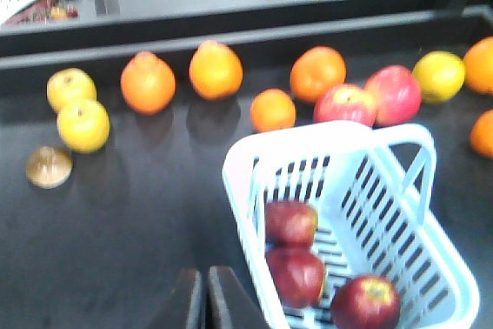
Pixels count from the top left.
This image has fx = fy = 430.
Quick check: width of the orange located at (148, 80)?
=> Something like 0.096 metres.
